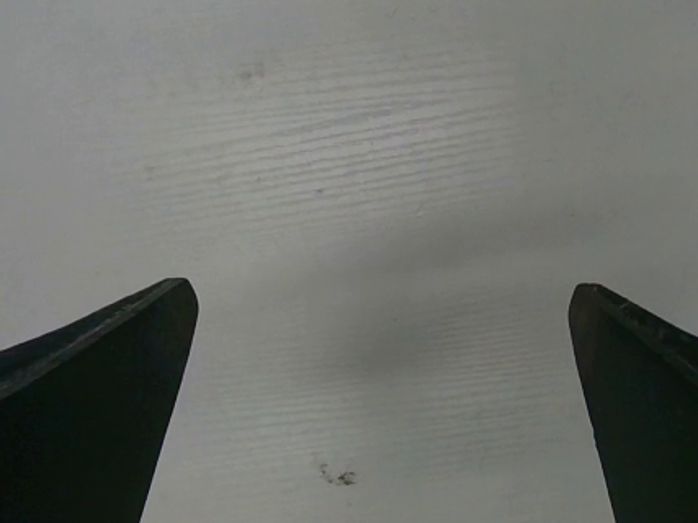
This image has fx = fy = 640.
Are the camera and the table located at (x=380, y=17) separated by more than 100mm? Answer yes or no. yes
Is the camera closer to point (x=625, y=509) than to point (x=383, y=221)? Answer yes or no. yes
what depth is point (x=214, y=337) at
A rough figure will do. approx. 293mm
